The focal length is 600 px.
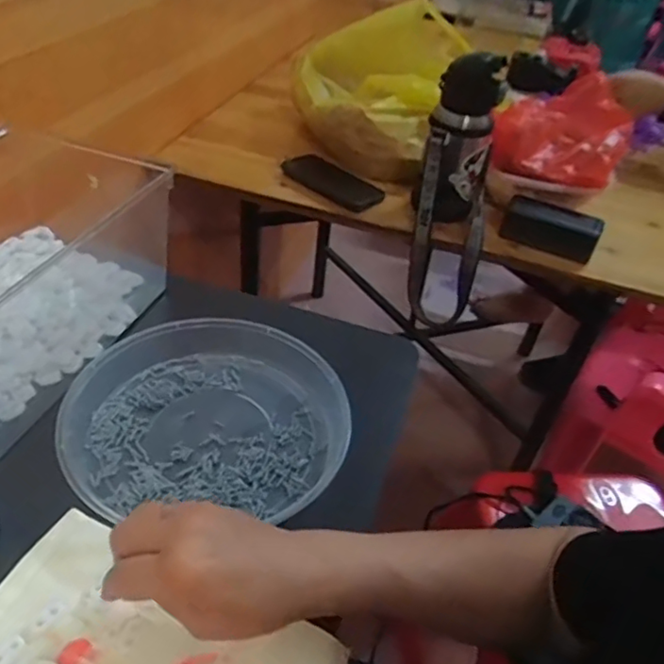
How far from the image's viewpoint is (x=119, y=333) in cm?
61.4

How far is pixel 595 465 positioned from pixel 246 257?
2.737 feet

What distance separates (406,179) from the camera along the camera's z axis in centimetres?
96.8

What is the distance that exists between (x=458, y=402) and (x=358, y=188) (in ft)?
3.105

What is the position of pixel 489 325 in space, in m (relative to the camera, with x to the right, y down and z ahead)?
(0.467, -0.018, 1.763)

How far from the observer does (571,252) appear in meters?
0.855

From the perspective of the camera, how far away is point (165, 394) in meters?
0.555

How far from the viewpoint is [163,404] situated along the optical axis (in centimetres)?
54.7

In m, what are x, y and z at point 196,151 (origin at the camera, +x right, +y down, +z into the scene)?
(-0.236, -0.314, 1.038)

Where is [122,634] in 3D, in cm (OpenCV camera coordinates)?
(-13.9, 20.0, 39.4)

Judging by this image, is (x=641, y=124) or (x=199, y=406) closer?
(x=199, y=406)

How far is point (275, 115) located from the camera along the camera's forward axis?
1.192 meters

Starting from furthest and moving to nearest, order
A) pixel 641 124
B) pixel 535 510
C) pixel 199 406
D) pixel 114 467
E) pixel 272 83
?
1. pixel 272 83
2. pixel 641 124
3. pixel 535 510
4. pixel 199 406
5. pixel 114 467

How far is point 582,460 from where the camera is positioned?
121.8 cm

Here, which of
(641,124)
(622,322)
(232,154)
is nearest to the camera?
(232,154)

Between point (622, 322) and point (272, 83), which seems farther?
point (622, 322)

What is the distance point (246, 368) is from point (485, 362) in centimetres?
137.6

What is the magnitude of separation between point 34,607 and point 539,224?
2.451ft

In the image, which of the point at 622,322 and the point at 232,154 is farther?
the point at 622,322

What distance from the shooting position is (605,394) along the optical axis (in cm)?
123.9

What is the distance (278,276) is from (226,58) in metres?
0.672

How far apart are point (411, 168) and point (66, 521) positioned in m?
0.710

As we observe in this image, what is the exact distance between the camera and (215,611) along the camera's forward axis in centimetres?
34.0
